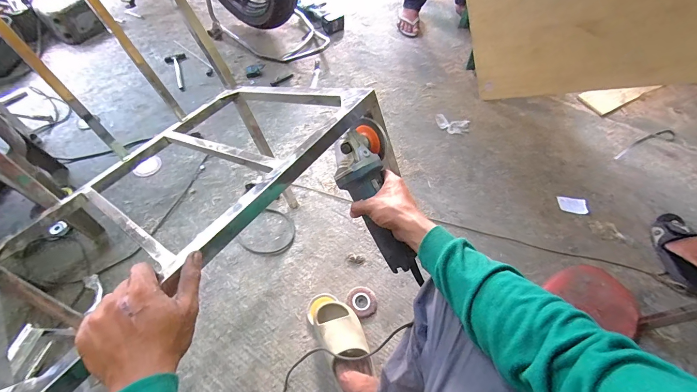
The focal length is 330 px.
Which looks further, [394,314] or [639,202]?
[639,202]

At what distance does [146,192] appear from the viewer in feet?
4.02

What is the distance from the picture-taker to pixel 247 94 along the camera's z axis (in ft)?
2.70

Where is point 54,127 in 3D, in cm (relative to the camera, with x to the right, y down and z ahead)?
(-124.8, -28.8, 139.6)

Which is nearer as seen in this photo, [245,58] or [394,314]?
[394,314]

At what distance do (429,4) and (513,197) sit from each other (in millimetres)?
1429

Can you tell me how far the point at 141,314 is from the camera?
334 millimetres

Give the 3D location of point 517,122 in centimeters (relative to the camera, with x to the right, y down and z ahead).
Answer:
(72.7, -31.7, 141.8)

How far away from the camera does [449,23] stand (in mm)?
1915

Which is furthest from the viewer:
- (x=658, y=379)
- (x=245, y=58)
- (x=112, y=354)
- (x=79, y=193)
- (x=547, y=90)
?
(x=245, y=58)

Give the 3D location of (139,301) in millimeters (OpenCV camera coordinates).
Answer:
(-216, 109, 340)

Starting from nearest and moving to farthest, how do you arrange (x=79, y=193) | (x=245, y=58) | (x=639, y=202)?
(x=79, y=193) < (x=639, y=202) < (x=245, y=58)

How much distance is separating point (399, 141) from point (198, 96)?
979 millimetres

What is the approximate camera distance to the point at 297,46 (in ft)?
5.73

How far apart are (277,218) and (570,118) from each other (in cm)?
131.1

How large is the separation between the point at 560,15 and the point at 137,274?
144.8 centimetres

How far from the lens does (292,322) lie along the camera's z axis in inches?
37.68

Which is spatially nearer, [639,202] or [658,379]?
[658,379]

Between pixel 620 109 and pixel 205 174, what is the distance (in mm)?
1808

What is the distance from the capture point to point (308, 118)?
1432 mm

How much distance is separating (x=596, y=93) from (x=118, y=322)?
1.83 metres

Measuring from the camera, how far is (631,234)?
3.702 ft

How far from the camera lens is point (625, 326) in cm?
93.9
